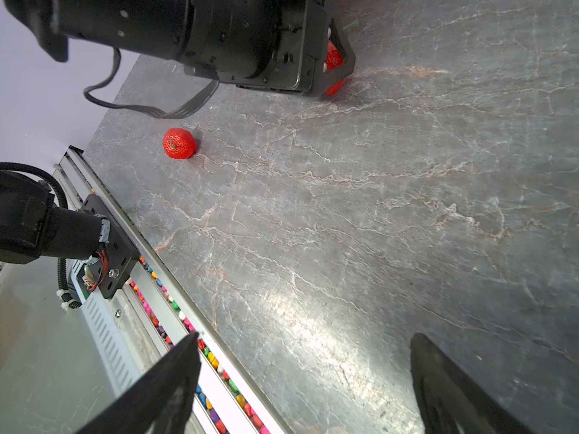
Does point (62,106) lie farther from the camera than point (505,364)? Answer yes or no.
Yes.
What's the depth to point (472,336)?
Looking through the camera, point (472,336) is about 150 mm away.
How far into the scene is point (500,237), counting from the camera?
The distance between the lens and point (500,237) is 154 mm.
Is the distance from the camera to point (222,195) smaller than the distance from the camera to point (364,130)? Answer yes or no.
No.
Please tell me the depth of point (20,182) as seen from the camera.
Seen from the camera, point (20,182) lies at a depth of 303 mm.
